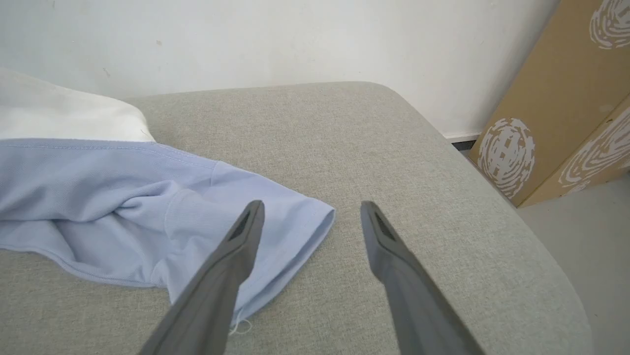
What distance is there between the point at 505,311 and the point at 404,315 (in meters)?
0.184

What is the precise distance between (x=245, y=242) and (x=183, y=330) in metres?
0.033

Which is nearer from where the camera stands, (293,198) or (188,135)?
(293,198)

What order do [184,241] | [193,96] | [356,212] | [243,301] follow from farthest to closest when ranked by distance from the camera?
[193,96]
[356,212]
[184,241]
[243,301]

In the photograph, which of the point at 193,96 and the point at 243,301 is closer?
the point at 243,301

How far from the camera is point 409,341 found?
6.4 cm

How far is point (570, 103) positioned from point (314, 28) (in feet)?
1.955

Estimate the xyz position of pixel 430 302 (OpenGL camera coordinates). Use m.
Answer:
(0.031, -0.029, -0.064)

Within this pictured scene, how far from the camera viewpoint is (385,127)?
345 mm

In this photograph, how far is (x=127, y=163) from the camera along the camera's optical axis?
20.7 centimetres

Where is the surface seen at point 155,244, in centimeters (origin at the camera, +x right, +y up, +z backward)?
(-13.4, -4.1, -19.8)

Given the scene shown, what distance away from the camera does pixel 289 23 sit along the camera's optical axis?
492 mm

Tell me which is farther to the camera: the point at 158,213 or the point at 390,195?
the point at 390,195

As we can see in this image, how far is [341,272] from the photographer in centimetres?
19.9

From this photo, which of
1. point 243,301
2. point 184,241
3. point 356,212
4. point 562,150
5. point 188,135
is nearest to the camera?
point 243,301

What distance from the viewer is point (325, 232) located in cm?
21.3

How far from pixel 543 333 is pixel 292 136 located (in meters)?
0.306

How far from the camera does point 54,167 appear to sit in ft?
0.638

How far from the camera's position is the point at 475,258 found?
0.708ft

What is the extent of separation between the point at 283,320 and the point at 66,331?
154 millimetres

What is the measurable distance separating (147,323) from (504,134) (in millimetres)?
896

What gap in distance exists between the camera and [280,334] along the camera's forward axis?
0.172m

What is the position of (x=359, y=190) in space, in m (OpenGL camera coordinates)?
(0.046, 0.006, -0.255)
